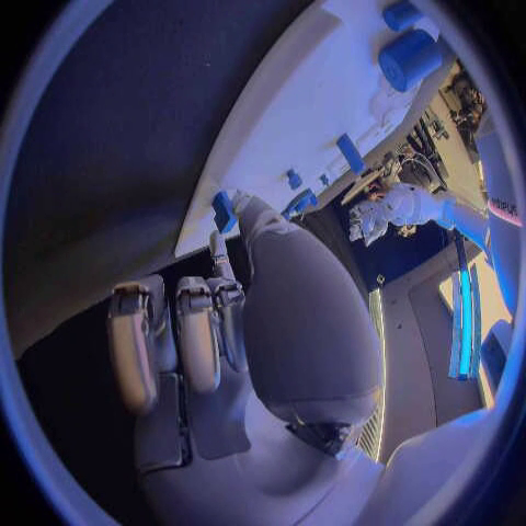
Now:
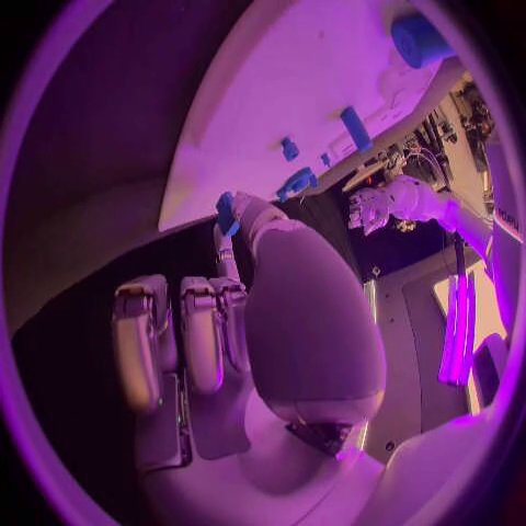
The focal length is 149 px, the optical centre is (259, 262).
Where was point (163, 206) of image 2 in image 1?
[181, 235]
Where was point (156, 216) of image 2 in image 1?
[173, 243]
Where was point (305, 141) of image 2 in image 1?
[306, 169]
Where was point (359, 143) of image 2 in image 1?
[353, 163]
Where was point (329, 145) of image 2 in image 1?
[327, 167]
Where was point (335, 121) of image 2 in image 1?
[332, 148]
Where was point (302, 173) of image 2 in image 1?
[304, 195]
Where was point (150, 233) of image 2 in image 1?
[166, 259]
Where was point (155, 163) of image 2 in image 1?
[177, 198]
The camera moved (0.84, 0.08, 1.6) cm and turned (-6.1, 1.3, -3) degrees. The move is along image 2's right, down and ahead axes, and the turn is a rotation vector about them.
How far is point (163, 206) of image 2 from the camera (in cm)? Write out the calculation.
Same point in image 1: (181, 235)
Lens distortion: too large to triangulate
Depth ≈ 12.3 cm
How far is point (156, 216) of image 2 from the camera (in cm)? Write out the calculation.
Same point in image 1: (173, 243)
Lens distortion: too large to triangulate
Depth ≈ 13.3 cm
